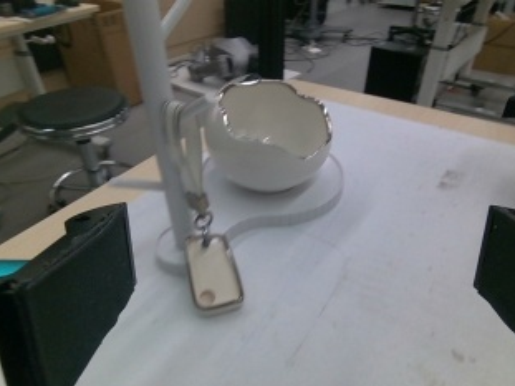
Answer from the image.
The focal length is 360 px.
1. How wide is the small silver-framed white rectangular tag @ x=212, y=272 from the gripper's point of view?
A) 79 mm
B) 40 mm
B)
